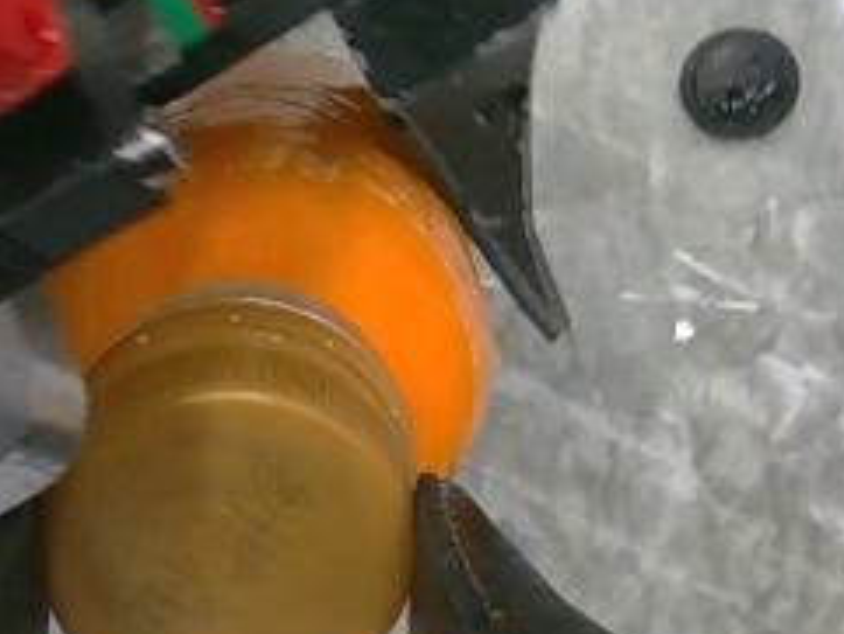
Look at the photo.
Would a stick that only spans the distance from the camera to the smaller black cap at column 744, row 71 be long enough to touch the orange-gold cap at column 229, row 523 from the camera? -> yes
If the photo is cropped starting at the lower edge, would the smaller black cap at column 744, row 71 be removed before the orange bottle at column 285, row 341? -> no
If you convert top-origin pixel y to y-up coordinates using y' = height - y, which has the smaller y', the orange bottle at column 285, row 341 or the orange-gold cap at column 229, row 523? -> the orange-gold cap
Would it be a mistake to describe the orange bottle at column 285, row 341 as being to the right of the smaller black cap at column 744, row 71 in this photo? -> yes
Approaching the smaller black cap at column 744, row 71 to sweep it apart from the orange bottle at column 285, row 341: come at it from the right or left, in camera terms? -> left
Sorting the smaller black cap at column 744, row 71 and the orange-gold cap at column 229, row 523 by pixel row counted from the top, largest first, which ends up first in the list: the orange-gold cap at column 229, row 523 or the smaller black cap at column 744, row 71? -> the orange-gold cap
